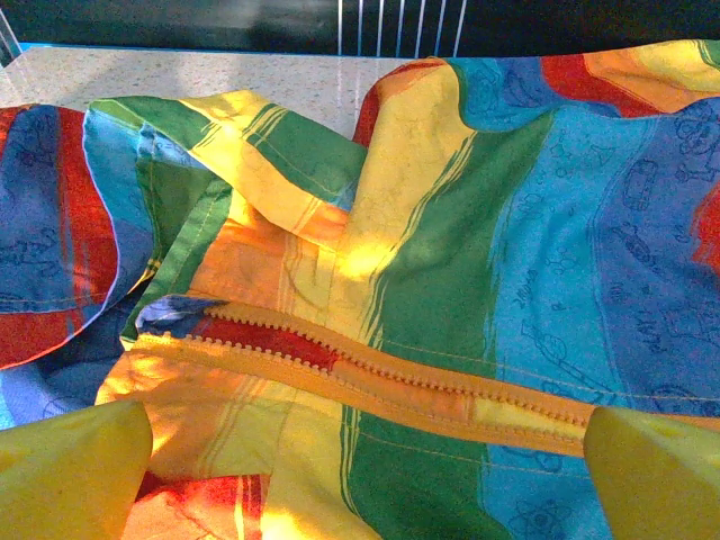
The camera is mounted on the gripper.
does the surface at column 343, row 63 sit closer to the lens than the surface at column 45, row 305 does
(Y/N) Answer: N
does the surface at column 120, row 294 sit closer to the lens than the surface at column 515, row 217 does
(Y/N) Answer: Y
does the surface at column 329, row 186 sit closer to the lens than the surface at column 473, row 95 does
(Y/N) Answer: Y
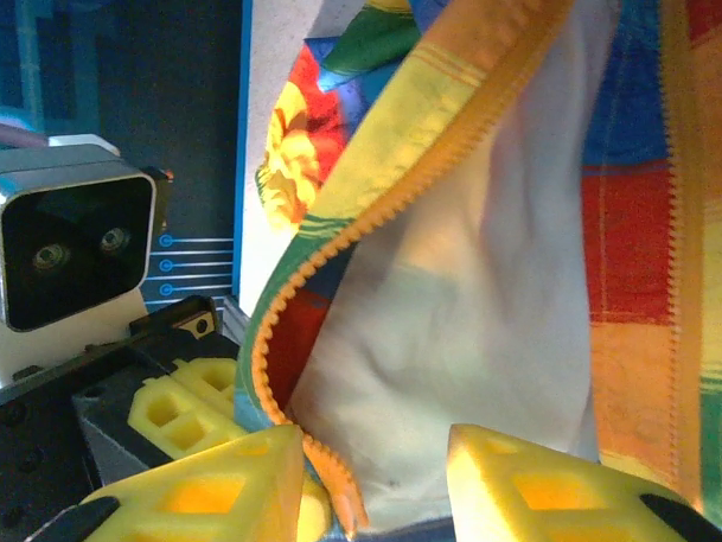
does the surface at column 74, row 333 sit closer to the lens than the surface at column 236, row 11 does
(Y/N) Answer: Y
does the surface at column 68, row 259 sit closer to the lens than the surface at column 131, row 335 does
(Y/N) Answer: Y
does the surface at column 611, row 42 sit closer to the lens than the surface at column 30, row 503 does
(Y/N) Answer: N
